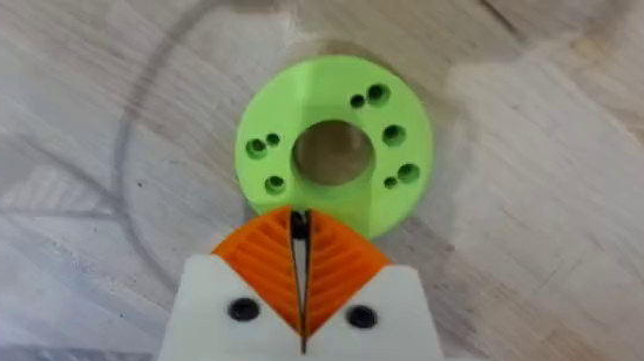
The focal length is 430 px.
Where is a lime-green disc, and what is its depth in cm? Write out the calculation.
Location: (339, 88)
Edge pixels: (242, 120), (432, 162)
Span in the image = √((432 - 242)² + (162 - 120)²) = 195 px
Actual span ≈ 8.6 cm
Distance from the camera = focal length · actual span / span in the image = 430 · 8.6 / 195 = 19.0 cm
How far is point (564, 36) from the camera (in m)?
0.186
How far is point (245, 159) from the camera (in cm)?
19.6
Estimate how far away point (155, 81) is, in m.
0.203
